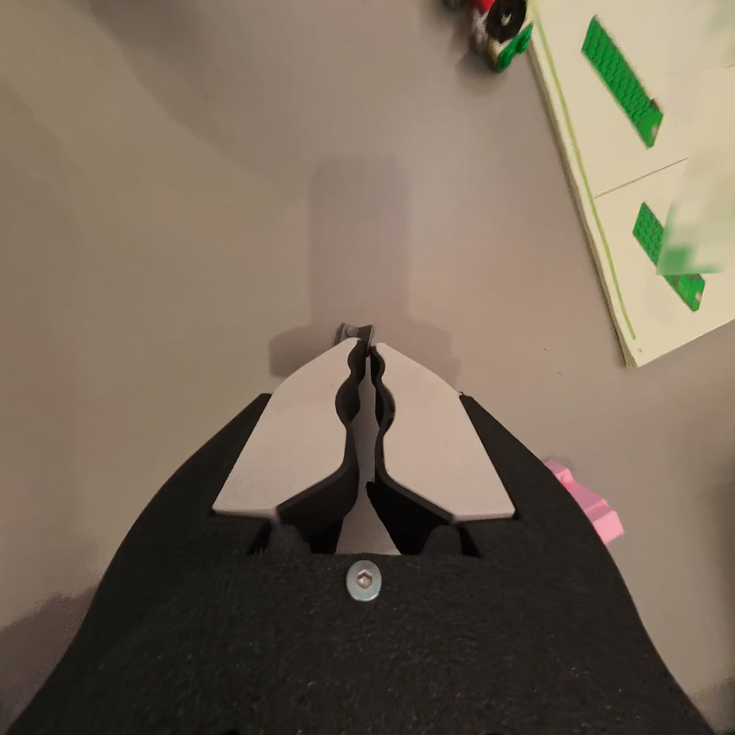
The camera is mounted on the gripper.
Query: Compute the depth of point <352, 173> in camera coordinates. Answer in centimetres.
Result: Roughly 15.1 centimetres.
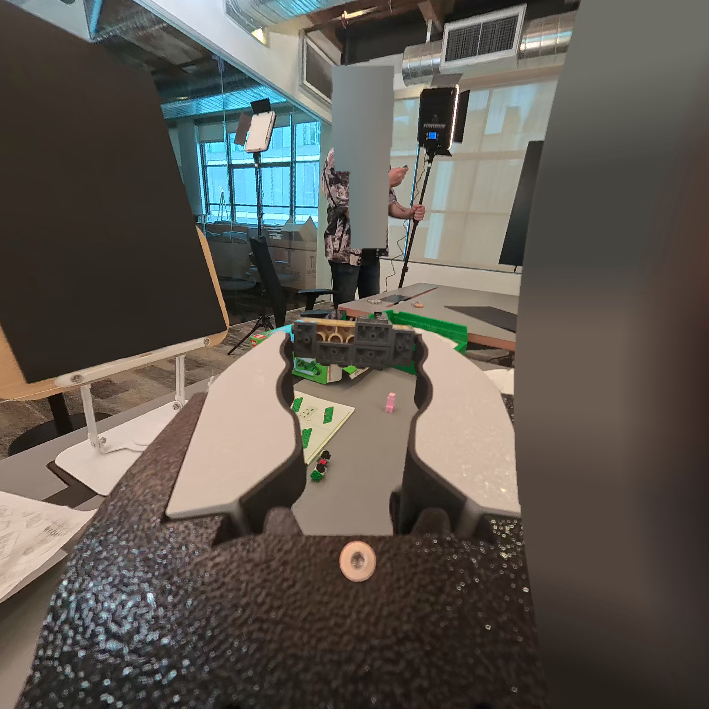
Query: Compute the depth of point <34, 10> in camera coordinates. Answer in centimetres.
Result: Roughly 225.2 centimetres.
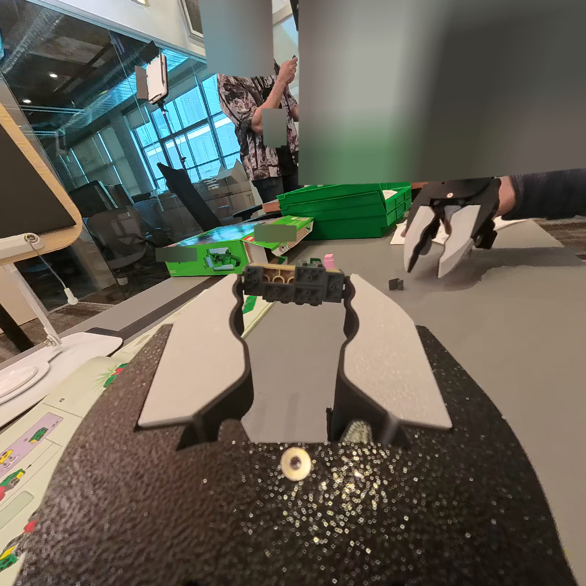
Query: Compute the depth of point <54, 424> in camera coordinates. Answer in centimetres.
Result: Roughly 23.4 centimetres.
